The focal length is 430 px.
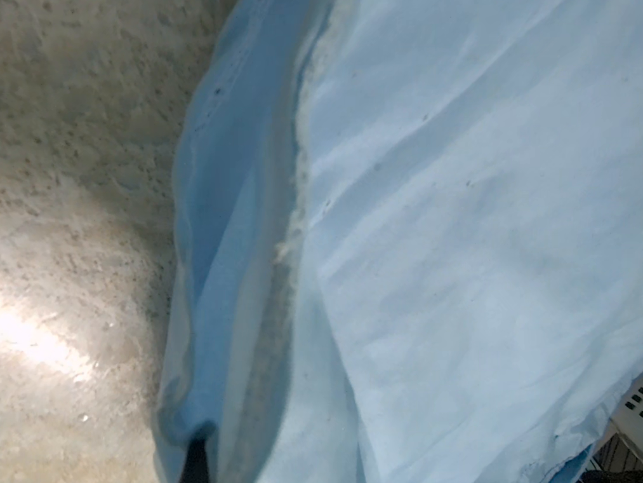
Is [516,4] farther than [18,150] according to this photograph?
Yes

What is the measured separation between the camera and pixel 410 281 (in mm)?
179

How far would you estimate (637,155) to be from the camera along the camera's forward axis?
0.773ft

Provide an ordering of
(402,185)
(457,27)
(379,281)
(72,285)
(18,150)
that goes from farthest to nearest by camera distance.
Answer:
(379,281), (402,185), (457,27), (72,285), (18,150)

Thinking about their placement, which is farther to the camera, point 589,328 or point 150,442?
point 589,328

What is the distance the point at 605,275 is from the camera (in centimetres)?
29.0

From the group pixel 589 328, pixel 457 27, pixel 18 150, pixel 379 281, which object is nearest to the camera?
pixel 18 150

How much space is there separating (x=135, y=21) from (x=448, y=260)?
14.5 centimetres

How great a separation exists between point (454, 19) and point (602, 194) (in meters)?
0.146

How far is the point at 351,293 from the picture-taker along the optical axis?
0.534 ft

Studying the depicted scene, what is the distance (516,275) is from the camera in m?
0.228

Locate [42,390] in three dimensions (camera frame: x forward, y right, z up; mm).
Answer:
(108, -79, -40)

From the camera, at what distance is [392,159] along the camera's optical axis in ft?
0.454

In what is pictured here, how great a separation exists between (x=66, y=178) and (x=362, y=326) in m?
0.123

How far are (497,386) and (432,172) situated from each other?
0.569 ft

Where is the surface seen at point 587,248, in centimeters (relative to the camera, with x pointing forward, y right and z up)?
(25.8, 12.6, -0.2)

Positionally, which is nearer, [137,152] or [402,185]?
[137,152]

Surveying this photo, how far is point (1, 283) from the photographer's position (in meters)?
0.086

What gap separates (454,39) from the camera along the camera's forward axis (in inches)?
5.06

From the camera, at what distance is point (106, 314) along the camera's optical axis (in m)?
0.110

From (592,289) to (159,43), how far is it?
27.8 cm

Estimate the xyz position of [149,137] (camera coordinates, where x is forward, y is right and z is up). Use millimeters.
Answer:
(94, -41, 23)

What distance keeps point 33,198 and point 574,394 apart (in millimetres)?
402
